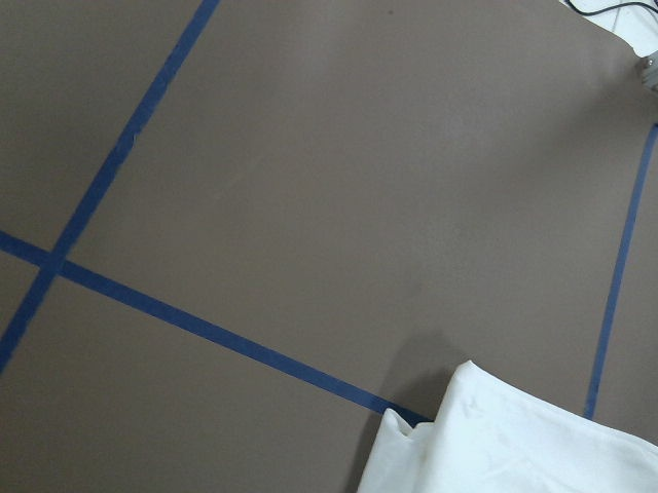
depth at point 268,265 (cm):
32.0
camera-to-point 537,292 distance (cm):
38.4
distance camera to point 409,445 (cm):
32.5
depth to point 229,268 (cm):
31.2
